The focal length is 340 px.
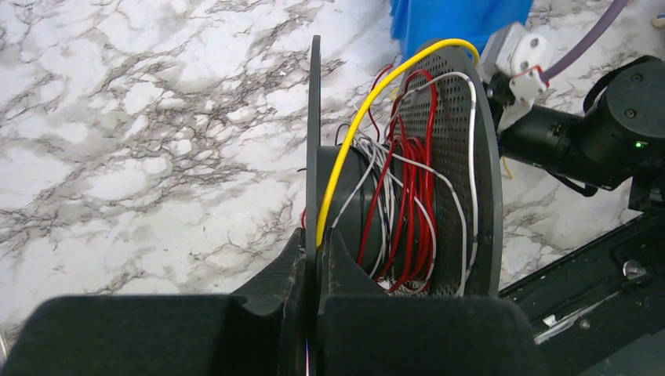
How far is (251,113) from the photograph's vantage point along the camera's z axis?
473 mm

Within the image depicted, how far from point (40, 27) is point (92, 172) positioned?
23.8cm

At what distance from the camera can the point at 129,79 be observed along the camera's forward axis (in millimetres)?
478

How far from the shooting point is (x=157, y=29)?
0.492 m

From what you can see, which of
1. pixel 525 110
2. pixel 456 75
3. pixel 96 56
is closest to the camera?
pixel 456 75

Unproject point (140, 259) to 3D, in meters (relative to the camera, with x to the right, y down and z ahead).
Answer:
(-0.252, 0.088, 0.437)

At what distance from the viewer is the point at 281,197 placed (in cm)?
45.4

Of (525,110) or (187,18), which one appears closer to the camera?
(525,110)

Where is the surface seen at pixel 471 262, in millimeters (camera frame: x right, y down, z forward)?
(51, 27, 128)

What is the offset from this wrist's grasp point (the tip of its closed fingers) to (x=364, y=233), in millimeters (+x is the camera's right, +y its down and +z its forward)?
(21, 1, 17)

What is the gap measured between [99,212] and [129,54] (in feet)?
0.754

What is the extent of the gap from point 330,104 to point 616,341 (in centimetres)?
48.5

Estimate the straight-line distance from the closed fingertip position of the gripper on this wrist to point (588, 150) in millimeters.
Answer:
249

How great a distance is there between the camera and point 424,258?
151 mm

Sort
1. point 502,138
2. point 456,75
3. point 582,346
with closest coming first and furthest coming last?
point 456,75 → point 502,138 → point 582,346

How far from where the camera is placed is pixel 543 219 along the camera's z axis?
0.456m

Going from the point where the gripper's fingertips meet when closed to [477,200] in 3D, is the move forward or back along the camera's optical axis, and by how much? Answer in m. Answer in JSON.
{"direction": "back", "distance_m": 0.023}

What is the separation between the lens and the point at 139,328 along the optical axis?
0.032 meters

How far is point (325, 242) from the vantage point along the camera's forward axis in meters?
0.122

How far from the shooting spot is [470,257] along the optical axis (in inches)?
5.08

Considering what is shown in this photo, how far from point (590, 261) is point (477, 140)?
1.457 feet

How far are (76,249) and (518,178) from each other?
1.960 feet

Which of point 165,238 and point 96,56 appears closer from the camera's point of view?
point 165,238

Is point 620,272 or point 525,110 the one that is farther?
point 620,272

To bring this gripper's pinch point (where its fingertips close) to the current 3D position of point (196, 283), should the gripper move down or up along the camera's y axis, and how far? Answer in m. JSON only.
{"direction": "down", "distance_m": 0.099}

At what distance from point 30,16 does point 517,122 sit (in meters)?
0.666

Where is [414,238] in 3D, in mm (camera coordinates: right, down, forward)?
(36, 21, 157)
